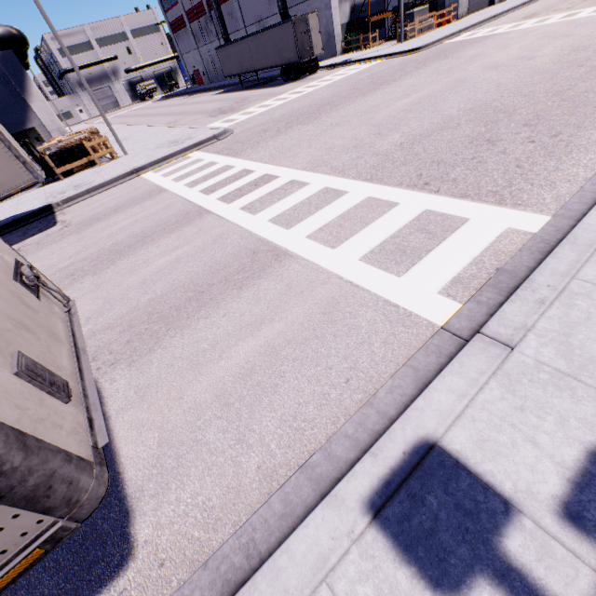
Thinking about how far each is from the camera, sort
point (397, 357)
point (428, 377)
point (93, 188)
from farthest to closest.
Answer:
point (93, 188)
point (397, 357)
point (428, 377)

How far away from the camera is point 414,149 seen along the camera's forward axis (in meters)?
7.89

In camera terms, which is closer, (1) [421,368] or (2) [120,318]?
(1) [421,368]

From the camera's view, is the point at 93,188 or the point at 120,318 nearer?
the point at 120,318

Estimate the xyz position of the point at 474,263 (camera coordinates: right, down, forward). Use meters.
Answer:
(2.51, -0.50, 4.23)

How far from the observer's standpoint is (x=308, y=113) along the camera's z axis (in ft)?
48.1

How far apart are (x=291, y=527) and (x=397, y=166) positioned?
755cm

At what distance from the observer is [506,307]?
10.5 feet

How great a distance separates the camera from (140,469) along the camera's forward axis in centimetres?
316

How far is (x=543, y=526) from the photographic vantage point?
6.33ft

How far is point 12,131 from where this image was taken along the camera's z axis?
18.6m

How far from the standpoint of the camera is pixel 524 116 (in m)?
7.72

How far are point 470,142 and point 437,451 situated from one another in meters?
7.73

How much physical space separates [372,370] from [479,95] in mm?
11423

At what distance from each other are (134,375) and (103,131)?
127 ft

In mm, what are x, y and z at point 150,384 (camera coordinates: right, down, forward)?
(-1993, 1163, 4023)

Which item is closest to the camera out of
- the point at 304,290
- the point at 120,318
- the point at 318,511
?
the point at 318,511

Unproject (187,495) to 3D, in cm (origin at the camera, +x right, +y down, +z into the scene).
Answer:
(-106, 189, 285)

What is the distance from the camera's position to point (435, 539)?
201 cm

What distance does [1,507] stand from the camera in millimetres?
1230

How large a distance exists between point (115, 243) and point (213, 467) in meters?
7.28

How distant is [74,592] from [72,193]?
48.8 feet

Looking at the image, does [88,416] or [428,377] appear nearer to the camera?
[88,416]
